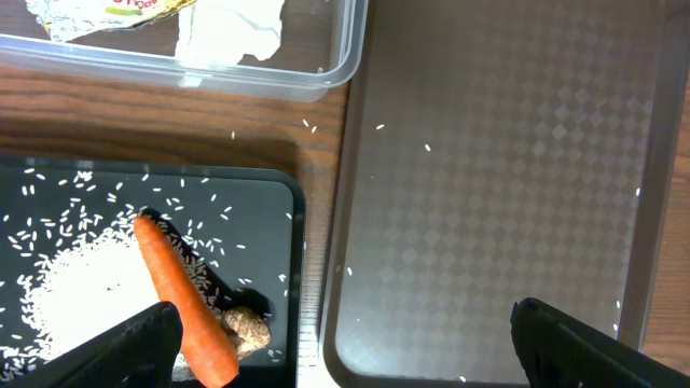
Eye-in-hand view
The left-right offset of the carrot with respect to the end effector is 10 cm to the left.
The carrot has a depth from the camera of 24 cm.
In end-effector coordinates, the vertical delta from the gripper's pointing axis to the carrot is 13 cm down.
